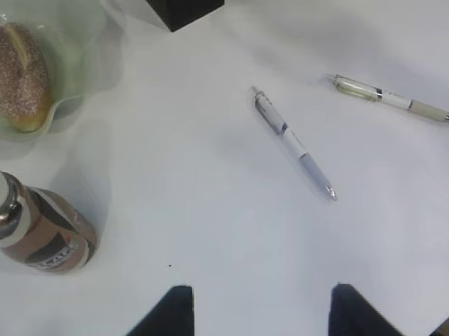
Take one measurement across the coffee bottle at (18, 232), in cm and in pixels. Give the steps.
Physical size ≈ 5.3 cm
Edge pixels: (8, 256), (37, 188)
Size in the image = sqrt((37 - 8)^2 + (256 - 188)^2) = 74 px
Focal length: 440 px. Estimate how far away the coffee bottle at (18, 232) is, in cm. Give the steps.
Depth = focal length * physical size / size in the image = 440 * 5.3 / 74 = 31.5 cm
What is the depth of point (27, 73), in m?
0.403
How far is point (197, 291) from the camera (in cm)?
40.1
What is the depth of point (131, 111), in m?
0.456
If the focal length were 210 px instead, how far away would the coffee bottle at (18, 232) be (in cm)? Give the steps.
Depth = focal length * physical size / size in the image = 210 * 5.3 / 74 = 15.0 cm
